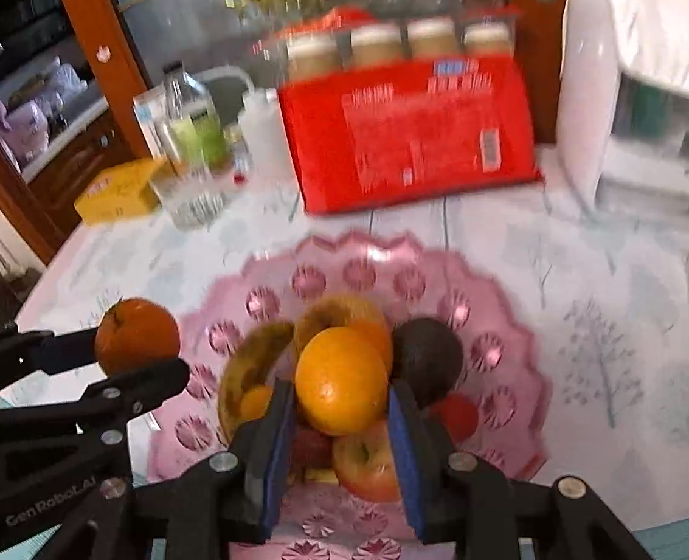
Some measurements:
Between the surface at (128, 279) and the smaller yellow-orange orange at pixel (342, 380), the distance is 43.7 centimetres.
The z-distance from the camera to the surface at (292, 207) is 46.7 centimetres.
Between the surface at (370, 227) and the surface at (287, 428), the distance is 33.6 centimetres.
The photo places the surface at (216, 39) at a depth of 49.0 centimetres.
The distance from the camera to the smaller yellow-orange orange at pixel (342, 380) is 10.9 centimetres.
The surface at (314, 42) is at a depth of 33.5 centimetres.
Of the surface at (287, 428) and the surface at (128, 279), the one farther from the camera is the surface at (128, 279).
